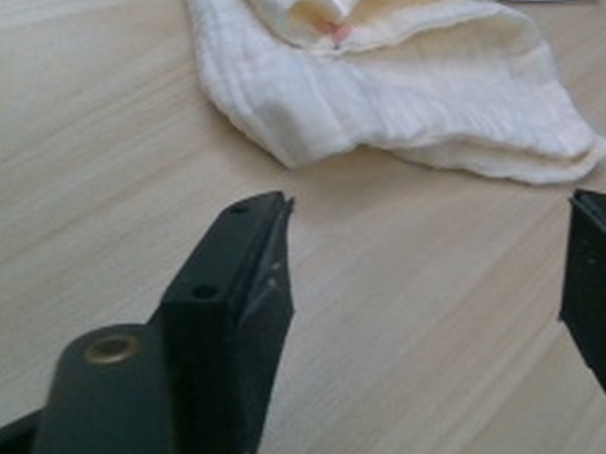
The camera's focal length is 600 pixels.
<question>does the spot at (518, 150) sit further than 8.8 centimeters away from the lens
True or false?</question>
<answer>True.</answer>
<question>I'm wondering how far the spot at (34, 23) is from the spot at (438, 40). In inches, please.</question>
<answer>5.5 inches.</answer>
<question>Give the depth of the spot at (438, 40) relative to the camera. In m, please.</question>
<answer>0.224 meters.</answer>
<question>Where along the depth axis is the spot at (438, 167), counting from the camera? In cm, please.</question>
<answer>19.7 centimeters.</answer>
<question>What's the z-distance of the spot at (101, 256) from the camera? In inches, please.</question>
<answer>6.4 inches.</answer>
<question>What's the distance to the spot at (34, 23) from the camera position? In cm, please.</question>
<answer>20.1 centimeters.</answer>
